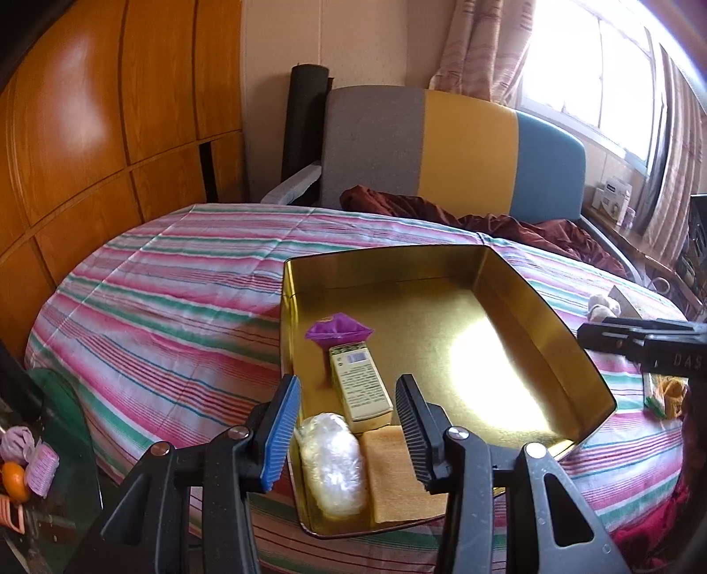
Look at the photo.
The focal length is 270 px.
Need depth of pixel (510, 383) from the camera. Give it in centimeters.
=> 23.2 centimeters
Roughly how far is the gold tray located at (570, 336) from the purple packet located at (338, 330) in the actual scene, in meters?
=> 0.238 meters
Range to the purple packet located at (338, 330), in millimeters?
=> 234 millimeters
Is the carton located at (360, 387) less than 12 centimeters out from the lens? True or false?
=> False
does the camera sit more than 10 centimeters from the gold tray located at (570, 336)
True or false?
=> True
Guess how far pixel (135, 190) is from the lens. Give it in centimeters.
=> 60.9 centimeters
